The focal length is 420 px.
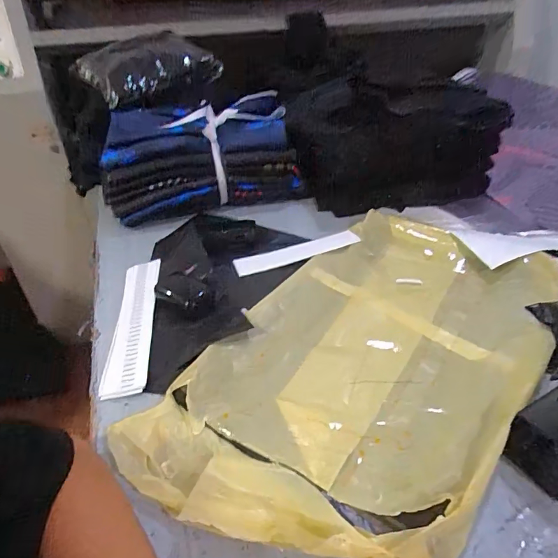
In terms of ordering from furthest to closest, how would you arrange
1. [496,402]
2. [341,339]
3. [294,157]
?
[294,157], [341,339], [496,402]

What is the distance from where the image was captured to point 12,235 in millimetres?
1295

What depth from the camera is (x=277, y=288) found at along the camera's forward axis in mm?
563

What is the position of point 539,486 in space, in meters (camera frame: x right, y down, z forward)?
(0.219, 0.175, 0.348)

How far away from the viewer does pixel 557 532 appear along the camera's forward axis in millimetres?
323

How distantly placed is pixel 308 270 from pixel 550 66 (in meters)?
1.158

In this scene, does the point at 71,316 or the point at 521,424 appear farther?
the point at 71,316

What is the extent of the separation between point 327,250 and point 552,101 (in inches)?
32.06

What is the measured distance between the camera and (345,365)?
0.462 meters

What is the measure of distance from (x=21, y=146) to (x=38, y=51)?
0.244 metres

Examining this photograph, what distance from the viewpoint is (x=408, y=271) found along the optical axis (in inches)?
23.21

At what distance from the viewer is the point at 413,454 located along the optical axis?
1.192 ft

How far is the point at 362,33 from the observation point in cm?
128.7

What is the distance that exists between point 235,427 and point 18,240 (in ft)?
4.007

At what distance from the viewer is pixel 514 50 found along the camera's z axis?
4.061 ft

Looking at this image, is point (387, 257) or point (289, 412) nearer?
point (289, 412)

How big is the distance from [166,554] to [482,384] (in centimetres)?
33.4

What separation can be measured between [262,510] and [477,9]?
1.555m

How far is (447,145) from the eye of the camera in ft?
2.307

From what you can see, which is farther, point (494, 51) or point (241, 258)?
point (494, 51)

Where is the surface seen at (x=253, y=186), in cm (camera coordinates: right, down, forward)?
(-4.6, -16.5, 75.4)

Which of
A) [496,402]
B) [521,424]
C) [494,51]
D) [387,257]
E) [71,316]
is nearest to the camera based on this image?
[521,424]

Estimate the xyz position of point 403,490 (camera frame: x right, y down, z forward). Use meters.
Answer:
(0.101, 0.173, 0.334)
